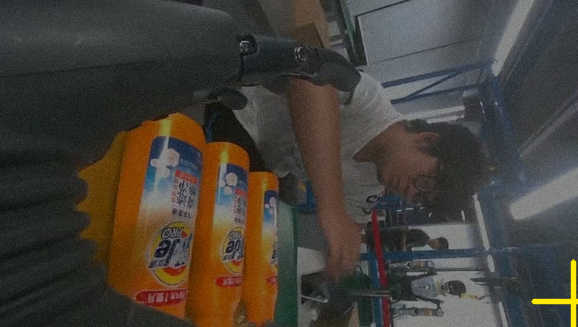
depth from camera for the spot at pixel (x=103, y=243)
~29.7 centimetres
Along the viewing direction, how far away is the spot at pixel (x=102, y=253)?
~29.5 centimetres
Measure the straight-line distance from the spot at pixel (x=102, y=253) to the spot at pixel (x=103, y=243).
~1.0 centimetres
